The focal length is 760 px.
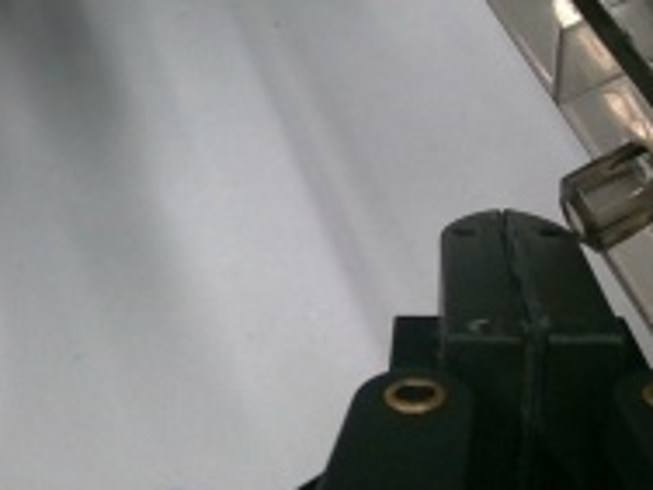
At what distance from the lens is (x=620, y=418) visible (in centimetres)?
6.5

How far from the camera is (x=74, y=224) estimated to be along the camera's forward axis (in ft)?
0.678

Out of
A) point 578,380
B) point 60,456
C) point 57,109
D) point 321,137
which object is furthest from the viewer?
point 57,109

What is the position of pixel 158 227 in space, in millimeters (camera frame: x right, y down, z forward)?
(-42, -5, 201)

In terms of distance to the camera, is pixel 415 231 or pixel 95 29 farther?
pixel 95 29

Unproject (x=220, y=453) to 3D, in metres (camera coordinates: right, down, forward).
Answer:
(-0.023, 0.046, 0.175)

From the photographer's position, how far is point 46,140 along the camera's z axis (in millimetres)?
219

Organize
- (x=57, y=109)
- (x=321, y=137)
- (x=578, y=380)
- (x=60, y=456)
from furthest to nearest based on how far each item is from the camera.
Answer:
(x=57, y=109) → (x=321, y=137) → (x=60, y=456) → (x=578, y=380)

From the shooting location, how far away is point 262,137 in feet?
0.676

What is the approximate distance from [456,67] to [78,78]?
10.9cm

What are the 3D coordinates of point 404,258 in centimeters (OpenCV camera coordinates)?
(1.9, 0.3, 18.4)

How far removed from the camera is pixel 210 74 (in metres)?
0.218

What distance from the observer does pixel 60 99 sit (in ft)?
0.737

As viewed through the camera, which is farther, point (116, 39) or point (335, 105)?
point (116, 39)

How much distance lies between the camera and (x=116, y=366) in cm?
18.8

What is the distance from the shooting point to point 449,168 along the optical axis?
19.1 centimetres

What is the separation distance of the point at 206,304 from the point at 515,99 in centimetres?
9.5

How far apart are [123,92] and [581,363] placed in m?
0.181

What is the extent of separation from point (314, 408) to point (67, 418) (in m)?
0.058

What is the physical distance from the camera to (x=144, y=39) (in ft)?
0.747

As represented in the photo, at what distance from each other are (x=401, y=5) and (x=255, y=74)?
46 mm

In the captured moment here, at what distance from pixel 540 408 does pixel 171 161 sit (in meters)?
0.155
